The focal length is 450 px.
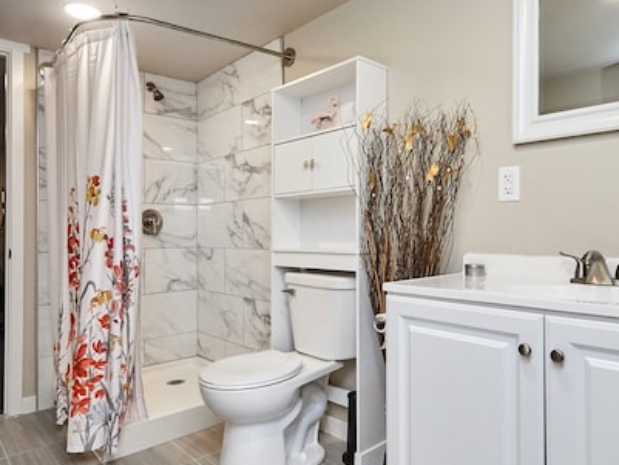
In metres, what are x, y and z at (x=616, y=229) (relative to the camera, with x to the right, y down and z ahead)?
(0.98, -0.01, 1.39)

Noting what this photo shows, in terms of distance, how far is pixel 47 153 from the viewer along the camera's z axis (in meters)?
2.60

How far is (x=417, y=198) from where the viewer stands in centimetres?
186

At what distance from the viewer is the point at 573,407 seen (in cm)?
101

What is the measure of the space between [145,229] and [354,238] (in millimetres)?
1819

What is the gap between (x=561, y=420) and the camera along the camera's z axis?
40.3 inches

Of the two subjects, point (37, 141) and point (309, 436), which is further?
point (37, 141)

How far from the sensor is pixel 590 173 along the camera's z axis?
144 cm

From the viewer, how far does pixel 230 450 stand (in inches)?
73.5

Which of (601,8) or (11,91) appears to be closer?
(601,8)

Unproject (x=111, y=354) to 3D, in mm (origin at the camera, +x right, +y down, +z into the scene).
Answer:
(-896, 556, 2085)

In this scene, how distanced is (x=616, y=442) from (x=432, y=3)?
5.68 ft

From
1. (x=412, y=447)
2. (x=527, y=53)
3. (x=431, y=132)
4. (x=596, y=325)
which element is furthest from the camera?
(x=431, y=132)

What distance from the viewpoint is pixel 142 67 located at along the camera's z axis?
3239 millimetres

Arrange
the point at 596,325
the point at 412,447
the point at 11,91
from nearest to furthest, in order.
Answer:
1. the point at 596,325
2. the point at 412,447
3. the point at 11,91

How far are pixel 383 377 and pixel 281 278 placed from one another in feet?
2.43

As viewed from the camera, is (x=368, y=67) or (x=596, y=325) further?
(x=368, y=67)

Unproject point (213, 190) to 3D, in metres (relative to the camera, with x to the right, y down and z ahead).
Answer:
(-0.70, -0.31, 3.34)

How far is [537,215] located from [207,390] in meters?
1.43

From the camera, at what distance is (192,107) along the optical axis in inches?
140

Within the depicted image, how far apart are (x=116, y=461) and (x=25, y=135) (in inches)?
77.8

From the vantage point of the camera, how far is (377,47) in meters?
2.16

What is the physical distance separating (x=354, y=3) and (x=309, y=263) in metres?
1.34
